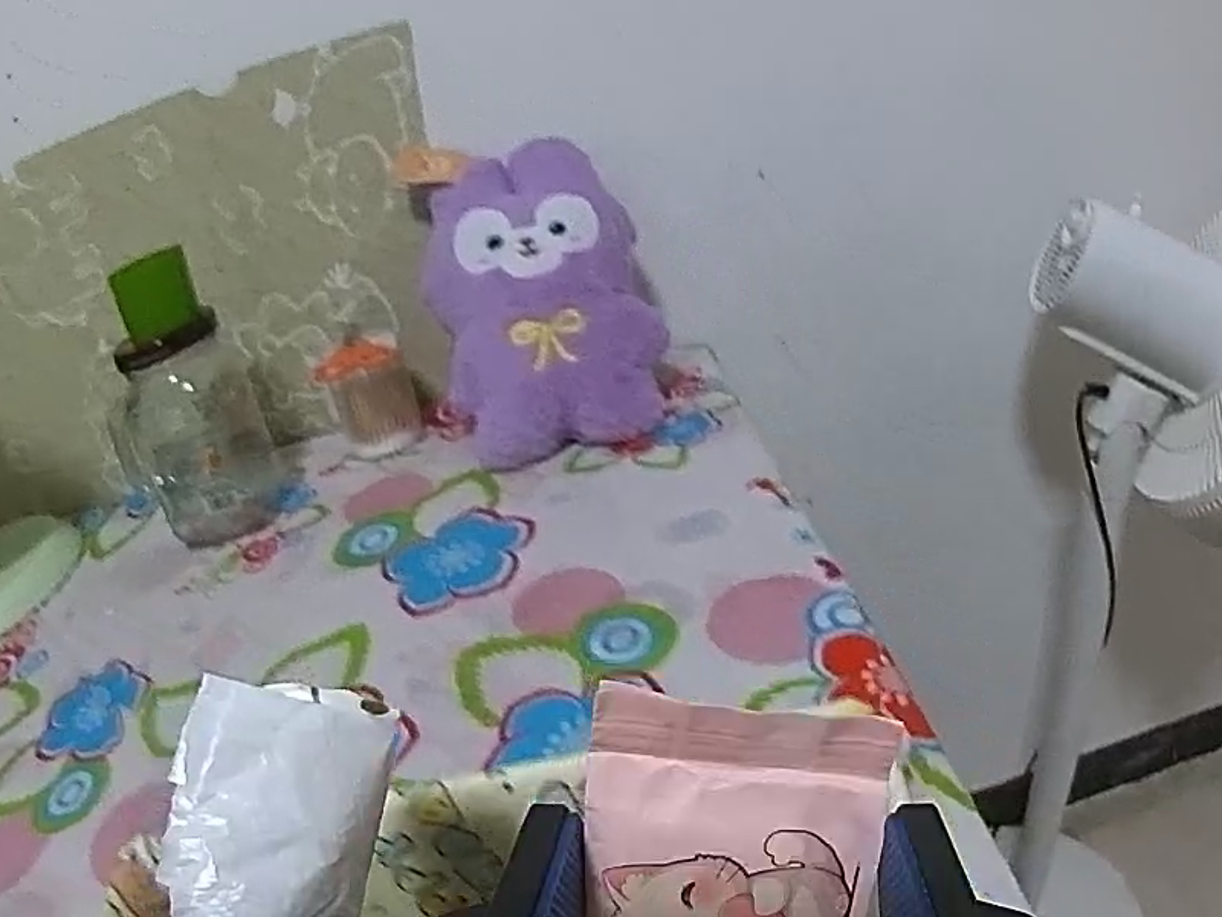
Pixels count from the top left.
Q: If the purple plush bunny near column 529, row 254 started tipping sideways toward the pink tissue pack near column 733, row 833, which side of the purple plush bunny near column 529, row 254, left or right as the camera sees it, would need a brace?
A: Right.
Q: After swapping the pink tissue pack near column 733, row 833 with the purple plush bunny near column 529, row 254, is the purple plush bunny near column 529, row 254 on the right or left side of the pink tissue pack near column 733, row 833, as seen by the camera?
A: Right.
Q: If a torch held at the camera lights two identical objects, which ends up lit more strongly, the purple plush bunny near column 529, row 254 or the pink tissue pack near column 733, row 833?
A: The pink tissue pack.
